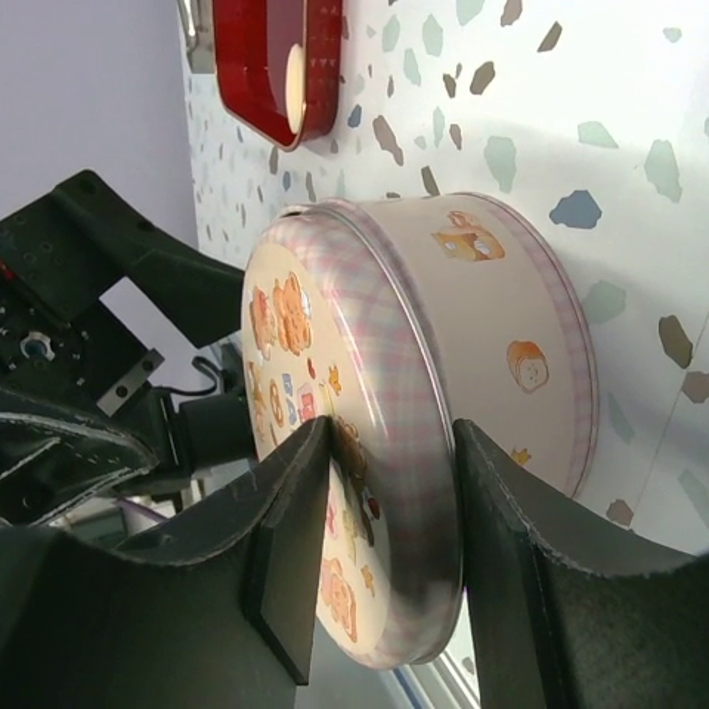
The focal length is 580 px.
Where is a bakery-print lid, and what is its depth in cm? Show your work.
Pixel: (331, 346)
Edge pixels: (313, 213), (393, 666)
Size in the image = √((393 - 313)² + (666 - 213)²) = 460 px
True size ≈ 12.2 cm
Distance = focal length × true size / size in the image = 580 × 12.2 / 460 = 15.4 cm
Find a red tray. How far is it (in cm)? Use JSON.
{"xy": [256, 30], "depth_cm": 37.9}
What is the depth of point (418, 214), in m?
0.171
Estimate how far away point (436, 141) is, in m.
0.223
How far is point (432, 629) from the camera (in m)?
0.139
